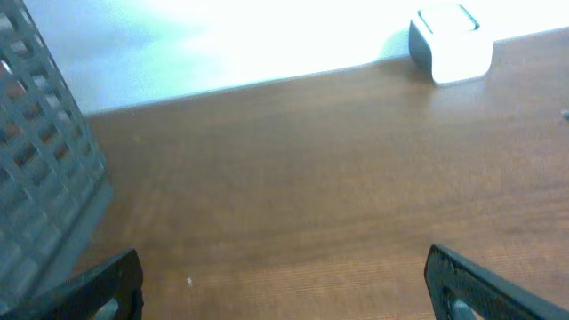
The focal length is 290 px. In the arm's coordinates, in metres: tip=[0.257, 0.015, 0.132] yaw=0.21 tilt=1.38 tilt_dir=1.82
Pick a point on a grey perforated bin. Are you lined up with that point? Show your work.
Grey perforated bin: at (56, 191)
Going straight down, the gripper lands: below the image
Gap right in the image ≈ -0.248 m
Gap up in the image ≈ 0.152 m
Image right, in the arm's axes = (cos(yaw), sin(yaw)) = (cos(0.21), sin(0.21)) = (0.978, 0.208)
Image up, in the arm's axes = (-sin(yaw), cos(yaw)) = (-0.208, 0.978)
Move = gap right * image right + gap up * image up = -0.248 * (0.978, 0.208) + 0.152 * (-0.208, 0.978) = (-0.274, 0.097) m
Target = tip + move = (0.257, 0.015) + (-0.274, 0.097) = (-0.017, 0.112) m
Distance to move = sqrt((-0.274)^2 + 0.097^2) = 0.291 m
Lined up (within 0.02 m)? 0.291 >= 0.02, so no
